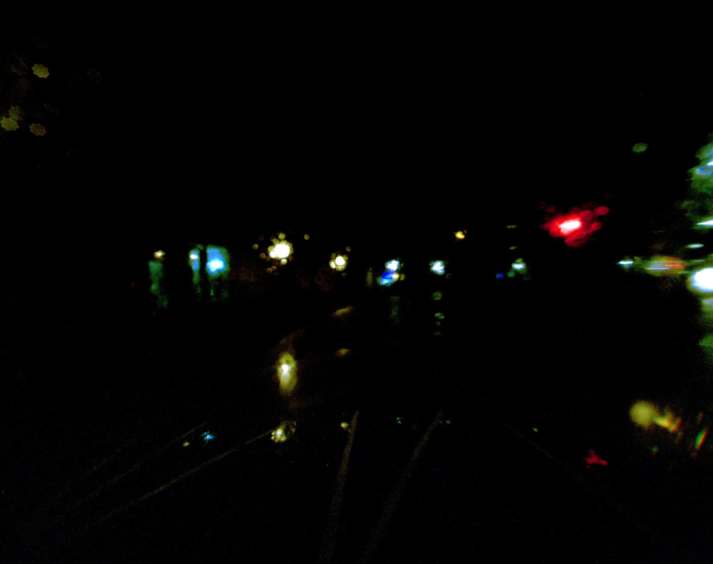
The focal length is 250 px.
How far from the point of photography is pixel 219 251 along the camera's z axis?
1416 cm

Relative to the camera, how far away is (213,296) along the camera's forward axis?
13.9m

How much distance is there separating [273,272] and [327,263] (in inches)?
334

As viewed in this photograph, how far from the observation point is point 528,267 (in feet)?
142

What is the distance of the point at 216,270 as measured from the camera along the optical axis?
1407 centimetres

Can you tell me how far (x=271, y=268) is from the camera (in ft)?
60.2

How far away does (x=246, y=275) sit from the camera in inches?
638

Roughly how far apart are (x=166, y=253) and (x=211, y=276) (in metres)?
2.75

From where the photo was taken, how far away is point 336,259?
89.8 ft

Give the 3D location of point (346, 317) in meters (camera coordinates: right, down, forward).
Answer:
(-0.58, 1.59, 12.44)

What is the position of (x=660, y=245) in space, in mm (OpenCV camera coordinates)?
(56328, -7321, 46542)

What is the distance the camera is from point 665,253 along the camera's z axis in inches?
1852

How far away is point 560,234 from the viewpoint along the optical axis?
222 inches

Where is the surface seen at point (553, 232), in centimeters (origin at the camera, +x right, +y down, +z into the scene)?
(441, -119, 565)

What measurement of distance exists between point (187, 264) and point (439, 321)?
11456mm
